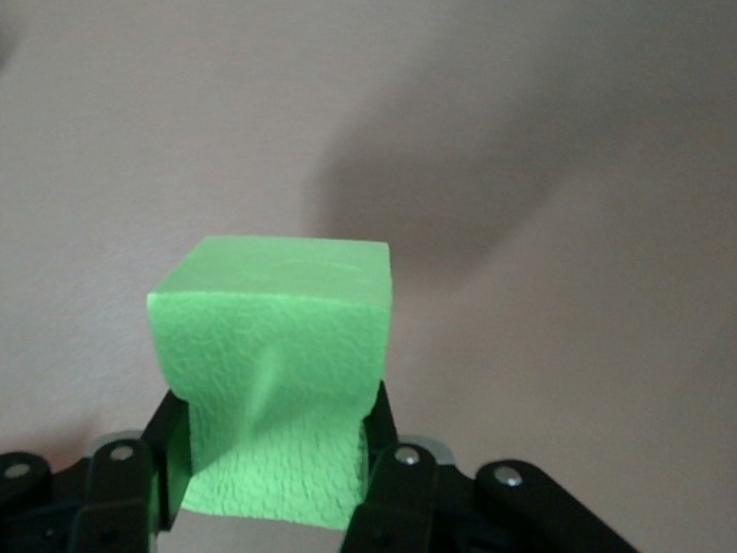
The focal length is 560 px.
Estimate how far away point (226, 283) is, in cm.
13.7
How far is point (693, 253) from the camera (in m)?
0.237
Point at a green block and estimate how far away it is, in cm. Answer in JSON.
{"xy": [272, 323], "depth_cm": 13.2}
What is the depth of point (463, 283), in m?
0.251
